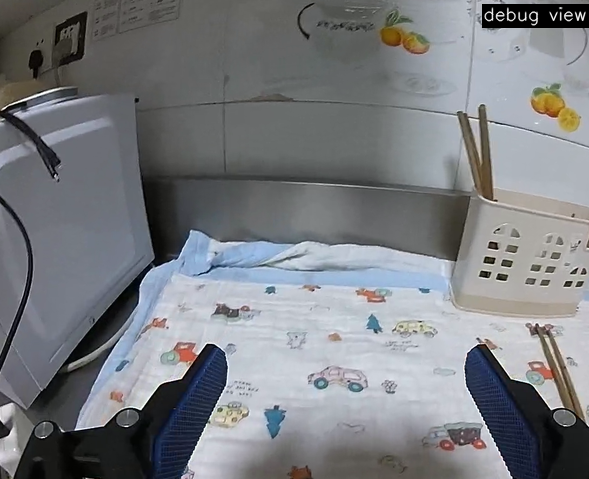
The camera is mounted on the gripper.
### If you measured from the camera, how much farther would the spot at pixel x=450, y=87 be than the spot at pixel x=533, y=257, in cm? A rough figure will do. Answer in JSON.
{"result_cm": 7}

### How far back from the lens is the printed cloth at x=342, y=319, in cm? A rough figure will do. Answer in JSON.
{"result_cm": 36}

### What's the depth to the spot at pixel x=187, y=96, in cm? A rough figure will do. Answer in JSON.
{"result_cm": 44}

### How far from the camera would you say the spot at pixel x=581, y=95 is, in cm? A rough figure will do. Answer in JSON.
{"result_cm": 33}

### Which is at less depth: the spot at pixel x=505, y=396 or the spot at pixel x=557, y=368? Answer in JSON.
{"result": "spot at pixel x=505, y=396"}

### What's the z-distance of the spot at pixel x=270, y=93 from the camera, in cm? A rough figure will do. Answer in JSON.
{"result_cm": 42}

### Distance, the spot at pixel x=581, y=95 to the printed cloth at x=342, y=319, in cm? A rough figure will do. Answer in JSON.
{"result_cm": 49}

